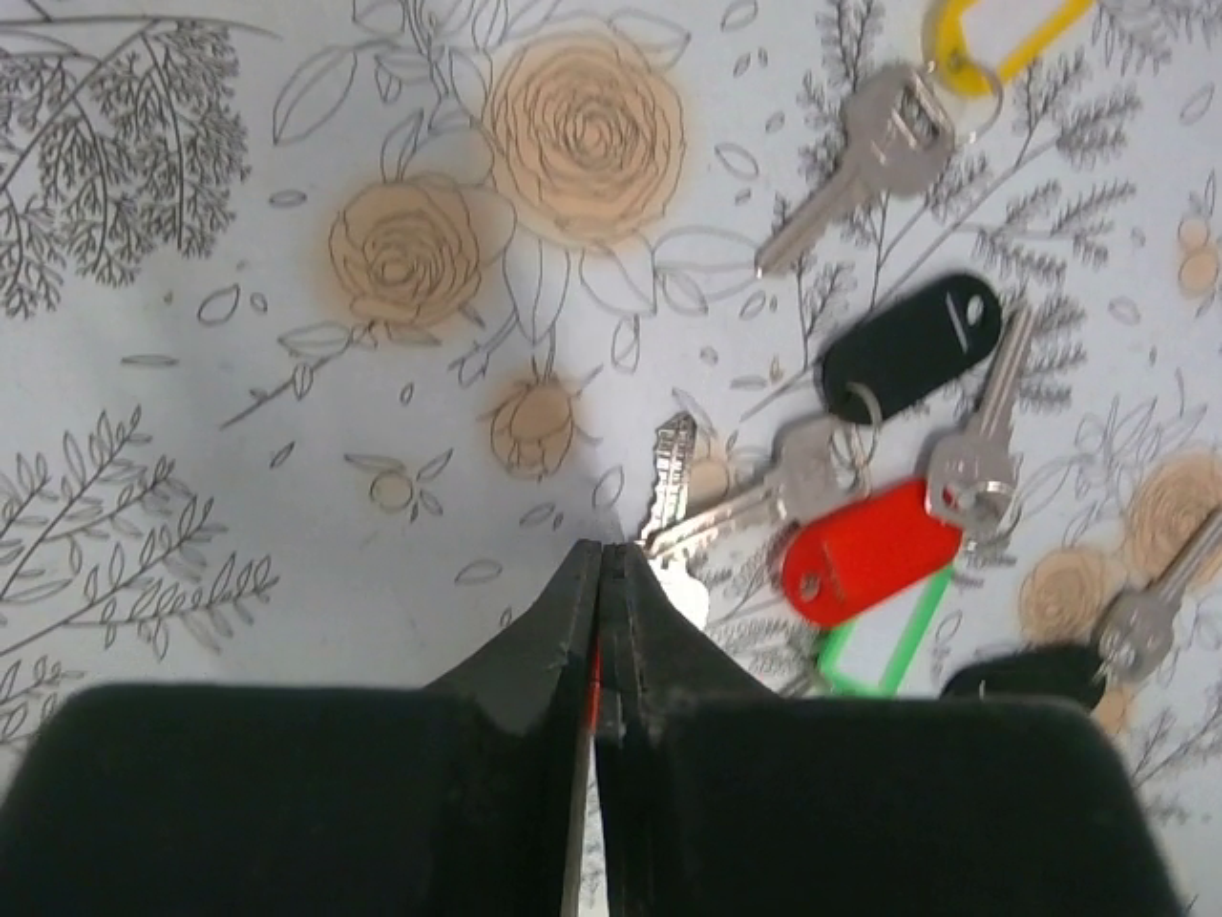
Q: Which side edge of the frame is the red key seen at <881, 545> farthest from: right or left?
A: left
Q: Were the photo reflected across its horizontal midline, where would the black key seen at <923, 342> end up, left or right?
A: right
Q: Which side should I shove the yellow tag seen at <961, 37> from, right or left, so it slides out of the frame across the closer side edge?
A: left
